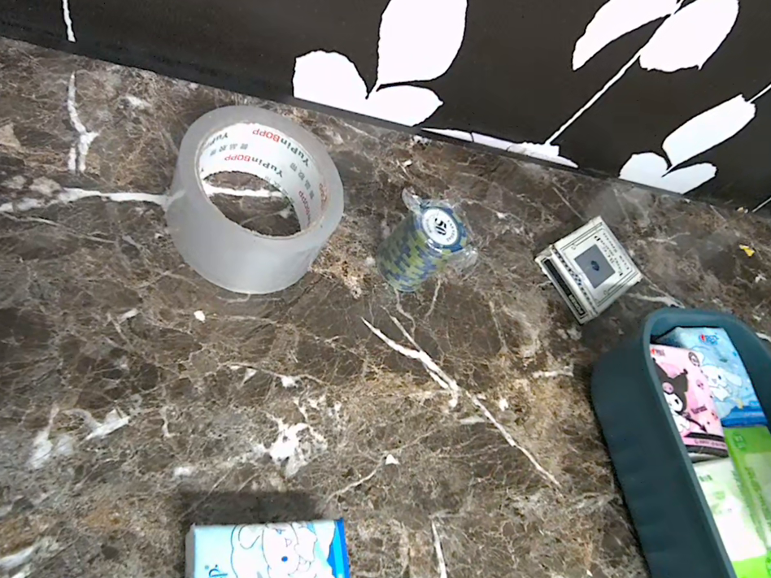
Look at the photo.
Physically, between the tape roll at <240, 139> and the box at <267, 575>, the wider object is the tape roll.
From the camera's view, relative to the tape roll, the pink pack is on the right.
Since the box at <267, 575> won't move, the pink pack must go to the left in the image to meet it.
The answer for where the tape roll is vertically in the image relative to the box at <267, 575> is up.
